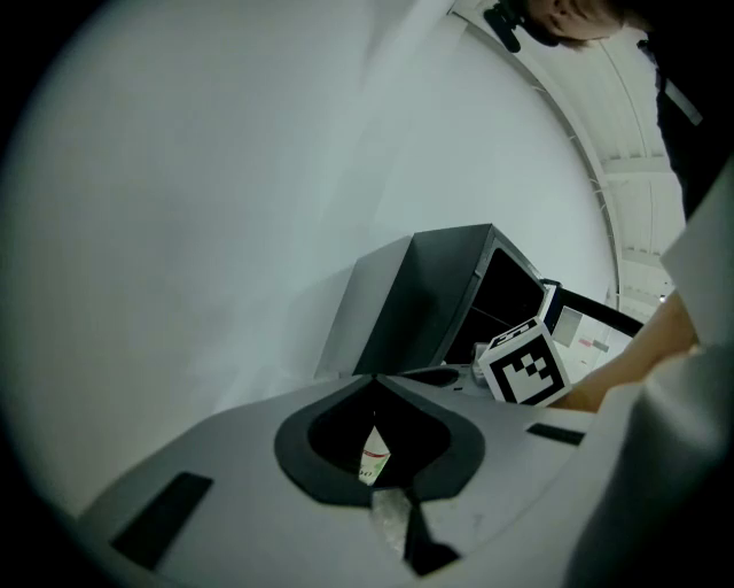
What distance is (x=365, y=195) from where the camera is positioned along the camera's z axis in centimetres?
50.7

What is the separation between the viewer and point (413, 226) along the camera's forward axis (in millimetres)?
628

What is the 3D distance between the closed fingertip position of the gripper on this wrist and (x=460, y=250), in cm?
36.1

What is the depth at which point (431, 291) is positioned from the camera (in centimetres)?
42.9

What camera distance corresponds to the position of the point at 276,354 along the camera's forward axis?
541 millimetres

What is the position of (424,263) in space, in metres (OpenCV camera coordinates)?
(0.162, -0.084, 0.503)

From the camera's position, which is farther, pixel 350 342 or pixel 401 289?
pixel 350 342

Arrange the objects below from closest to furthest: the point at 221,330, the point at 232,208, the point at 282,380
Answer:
the point at 232,208, the point at 221,330, the point at 282,380

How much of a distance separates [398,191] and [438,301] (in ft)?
1.446

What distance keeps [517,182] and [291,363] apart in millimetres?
1393

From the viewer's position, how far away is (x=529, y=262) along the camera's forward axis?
14.10 inches

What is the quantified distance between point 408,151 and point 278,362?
36.38 inches

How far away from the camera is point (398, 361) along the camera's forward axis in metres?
0.461

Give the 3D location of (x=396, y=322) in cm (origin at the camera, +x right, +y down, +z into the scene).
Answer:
(8.1, 9.8, 54.4)

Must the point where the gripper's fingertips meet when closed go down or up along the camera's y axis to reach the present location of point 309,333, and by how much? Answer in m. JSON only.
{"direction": "down", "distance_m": 0.092}

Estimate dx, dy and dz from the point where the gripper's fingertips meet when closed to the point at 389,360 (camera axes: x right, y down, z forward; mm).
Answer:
(48, 156, 395)

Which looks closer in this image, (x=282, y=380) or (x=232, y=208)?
(x=232, y=208)

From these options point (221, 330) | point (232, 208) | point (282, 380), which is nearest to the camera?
point (232, 208)

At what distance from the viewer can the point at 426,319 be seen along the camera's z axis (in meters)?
0.413

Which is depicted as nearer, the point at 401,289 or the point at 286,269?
the point at 286,269

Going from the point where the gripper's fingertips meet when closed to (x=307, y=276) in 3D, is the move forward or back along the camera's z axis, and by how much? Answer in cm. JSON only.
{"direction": "forward", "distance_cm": 41.2}

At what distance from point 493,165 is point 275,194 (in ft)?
3.157

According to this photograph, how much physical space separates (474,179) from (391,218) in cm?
45.4

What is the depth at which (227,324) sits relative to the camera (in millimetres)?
451

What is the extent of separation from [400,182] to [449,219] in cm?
25.1

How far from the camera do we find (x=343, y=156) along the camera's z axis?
1.477ft

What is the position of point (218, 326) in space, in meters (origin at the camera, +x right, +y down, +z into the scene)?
(-0.489, 0.114, 0.444)
